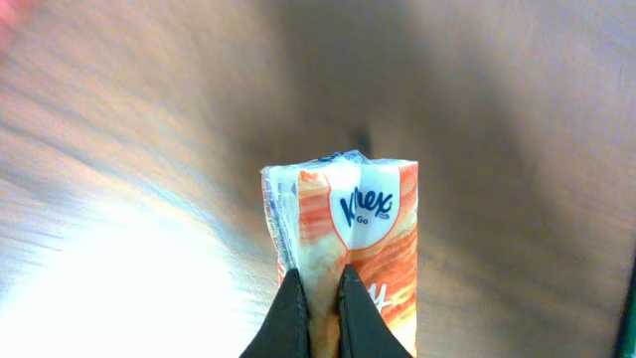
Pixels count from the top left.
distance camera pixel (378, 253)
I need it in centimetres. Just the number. 9.9
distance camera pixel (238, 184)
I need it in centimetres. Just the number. 15.7
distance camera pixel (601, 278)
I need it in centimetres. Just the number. 22.4
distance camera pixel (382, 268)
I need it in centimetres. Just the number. 10.2
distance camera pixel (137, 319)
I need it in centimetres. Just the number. 14.6
